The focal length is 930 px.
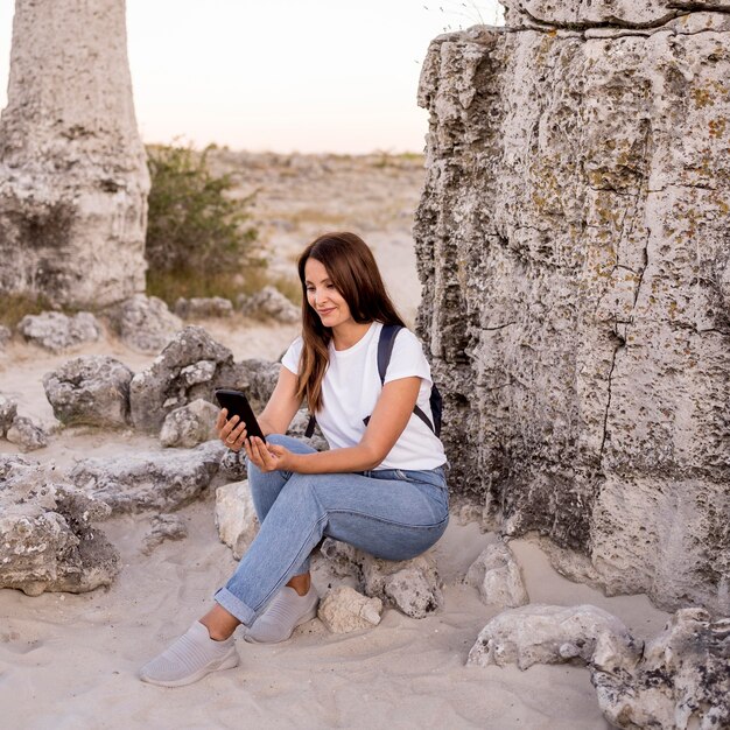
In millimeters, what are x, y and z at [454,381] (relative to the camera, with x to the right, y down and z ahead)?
(401, 76, 4168)

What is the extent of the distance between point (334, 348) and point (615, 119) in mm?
1327

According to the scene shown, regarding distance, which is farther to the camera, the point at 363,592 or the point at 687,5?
the point at 363,592

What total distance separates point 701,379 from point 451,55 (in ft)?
5.80

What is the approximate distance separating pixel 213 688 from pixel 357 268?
1539mm

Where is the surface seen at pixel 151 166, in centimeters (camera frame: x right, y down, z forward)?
(-258, -239, 1116)

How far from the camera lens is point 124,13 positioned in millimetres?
8484

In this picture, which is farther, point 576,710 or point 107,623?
point 107,623

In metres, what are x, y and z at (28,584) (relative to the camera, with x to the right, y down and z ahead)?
(-1.33, 0.87, 3.66)

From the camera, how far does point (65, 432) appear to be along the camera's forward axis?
18.0 feet

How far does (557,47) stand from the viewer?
3.44m

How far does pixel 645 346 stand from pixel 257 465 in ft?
4.79

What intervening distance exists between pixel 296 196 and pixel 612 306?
1859cm

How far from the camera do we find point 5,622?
137 inches

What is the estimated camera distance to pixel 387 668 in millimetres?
3156

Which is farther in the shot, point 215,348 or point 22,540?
point 215,348

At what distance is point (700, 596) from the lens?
328 centimetres

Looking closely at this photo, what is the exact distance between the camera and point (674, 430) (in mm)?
3256

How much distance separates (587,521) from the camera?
3.50 m

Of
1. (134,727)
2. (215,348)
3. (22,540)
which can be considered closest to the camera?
(134,727)

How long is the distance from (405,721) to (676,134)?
2.11 meters

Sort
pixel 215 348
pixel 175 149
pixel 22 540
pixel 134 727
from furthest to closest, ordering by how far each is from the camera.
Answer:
pixel 175 149
pixel 215 348
pixel 22 540
pixel 134 727

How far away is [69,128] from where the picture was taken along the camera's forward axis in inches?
330
